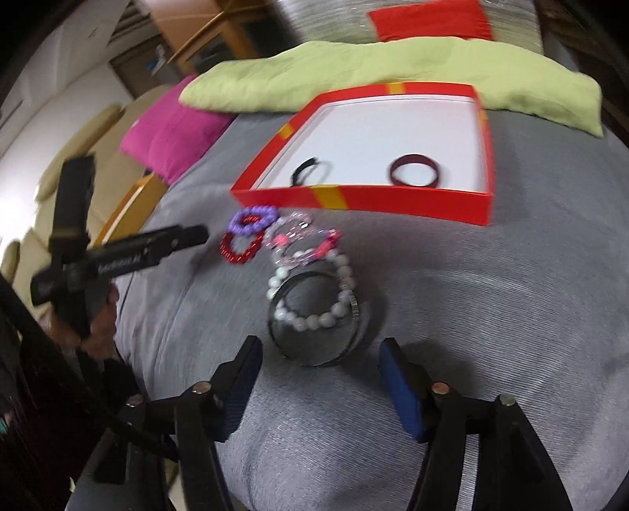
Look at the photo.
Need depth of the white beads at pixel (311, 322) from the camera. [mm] Depth: 154 millimetres.
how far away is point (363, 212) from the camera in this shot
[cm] I'd estimate 19.2 centimetres.
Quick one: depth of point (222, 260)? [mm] About 232 millimetres from the camera.
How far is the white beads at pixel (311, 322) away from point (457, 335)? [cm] The distance is about 9.1 centimetres.
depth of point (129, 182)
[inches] 22.2 inches, roughly.
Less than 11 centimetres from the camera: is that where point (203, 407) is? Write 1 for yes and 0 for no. 1
